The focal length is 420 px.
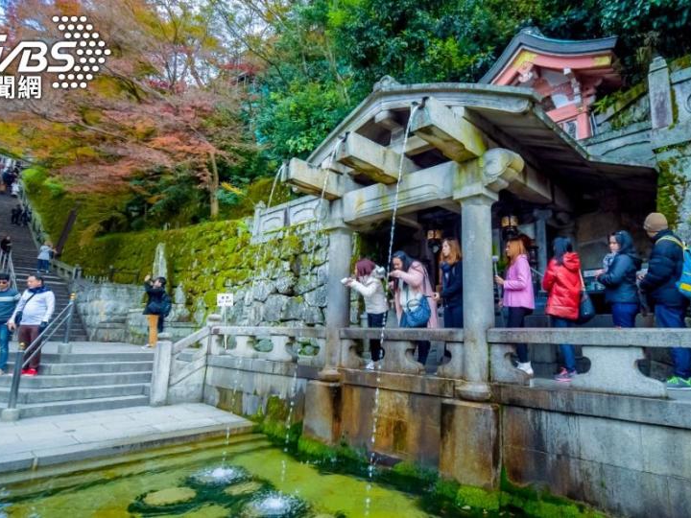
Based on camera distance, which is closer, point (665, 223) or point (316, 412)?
point (665, 223)

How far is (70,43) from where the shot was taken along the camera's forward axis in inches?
662

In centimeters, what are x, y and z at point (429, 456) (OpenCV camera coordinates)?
(103, 238, 498)

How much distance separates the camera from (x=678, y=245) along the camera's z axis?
162 inches

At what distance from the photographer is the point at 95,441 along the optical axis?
624cm

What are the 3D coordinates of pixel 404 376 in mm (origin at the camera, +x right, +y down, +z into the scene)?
(787, 1532, 5411)

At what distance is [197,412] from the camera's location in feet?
27.5

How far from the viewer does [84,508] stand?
4500mm

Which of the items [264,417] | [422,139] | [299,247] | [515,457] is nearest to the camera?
[515,457]

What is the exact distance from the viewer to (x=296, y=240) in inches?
488

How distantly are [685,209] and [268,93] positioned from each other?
16.9 m

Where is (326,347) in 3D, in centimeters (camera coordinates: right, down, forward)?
(-26, 137, 654)

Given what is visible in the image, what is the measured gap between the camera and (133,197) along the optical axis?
2079cm

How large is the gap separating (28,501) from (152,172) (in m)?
16.9

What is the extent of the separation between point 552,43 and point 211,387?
11.0 meters

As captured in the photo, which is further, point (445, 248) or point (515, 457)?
point (445, 248)

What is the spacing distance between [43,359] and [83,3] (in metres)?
14.4

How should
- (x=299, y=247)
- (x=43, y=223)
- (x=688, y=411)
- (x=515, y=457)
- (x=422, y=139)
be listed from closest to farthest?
1. (x=688, y=411)
2. (x=515, y=457)
3. (x=422, y=139)
4. (x=299, y=247)
5. (x=43, y=223)

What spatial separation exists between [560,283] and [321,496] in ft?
12.4

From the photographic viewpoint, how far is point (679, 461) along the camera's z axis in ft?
10.5

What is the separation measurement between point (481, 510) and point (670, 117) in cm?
582

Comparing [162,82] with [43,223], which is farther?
[43,223]

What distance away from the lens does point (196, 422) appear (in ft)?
24.6
